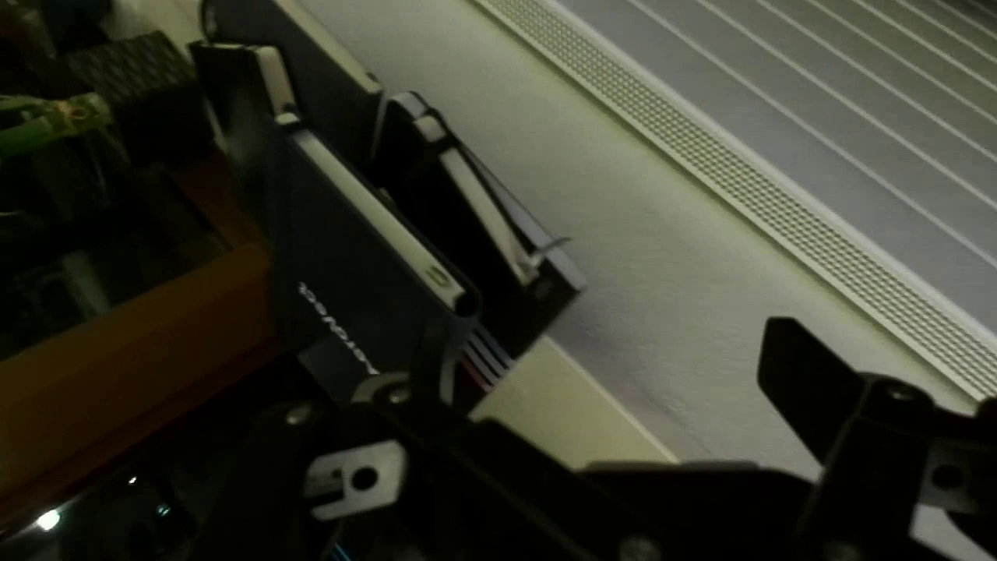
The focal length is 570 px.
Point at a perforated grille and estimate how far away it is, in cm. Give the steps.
Position in the image: (822, 248)
Edges: (730, 203), (756, 170)
Size in the image = sqrt((756 - 730)^2 + (203 - 170)^2) = 42 px
Actual size ≈ 2.8 cm
Distance = focal length * actual size / size in the image = 570 * 2.8 / 42 = 38.0 cm
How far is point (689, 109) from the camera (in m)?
0.40
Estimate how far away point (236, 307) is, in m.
0.40
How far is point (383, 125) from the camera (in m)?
0.28
